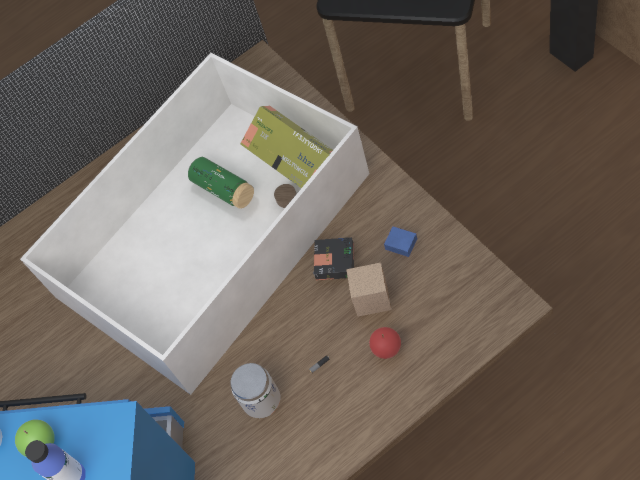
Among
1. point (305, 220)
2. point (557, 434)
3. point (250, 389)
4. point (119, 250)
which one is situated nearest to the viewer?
point (250, 389)

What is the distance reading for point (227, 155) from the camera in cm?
219.9

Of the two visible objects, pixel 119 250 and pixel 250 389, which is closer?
pixel 250 389

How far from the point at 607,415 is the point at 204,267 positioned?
1.143 meters

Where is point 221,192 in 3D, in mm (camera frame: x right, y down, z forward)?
(-209, -101, 2091)

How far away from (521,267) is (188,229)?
107.1 cm

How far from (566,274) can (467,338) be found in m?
0.945

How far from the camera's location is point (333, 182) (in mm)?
1992

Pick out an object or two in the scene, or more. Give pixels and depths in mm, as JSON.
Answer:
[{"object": "box", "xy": [333, 258], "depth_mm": 1986}, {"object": "block", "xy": [400, 241], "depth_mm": 1983}]

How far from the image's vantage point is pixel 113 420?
1570mm

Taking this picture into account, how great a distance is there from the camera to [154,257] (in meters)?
2.099

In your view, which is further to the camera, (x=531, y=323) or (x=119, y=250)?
(x=119, y=250)

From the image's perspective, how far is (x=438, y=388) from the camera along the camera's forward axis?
72.36 inches

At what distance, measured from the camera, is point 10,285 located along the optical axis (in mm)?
2136

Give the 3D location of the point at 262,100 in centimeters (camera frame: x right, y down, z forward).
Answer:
(-12.5, -30.4, 214.0)

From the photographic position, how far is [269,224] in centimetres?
208.6

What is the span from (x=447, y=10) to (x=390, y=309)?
108.5 centimetres

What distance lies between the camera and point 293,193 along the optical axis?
2088 millimetres
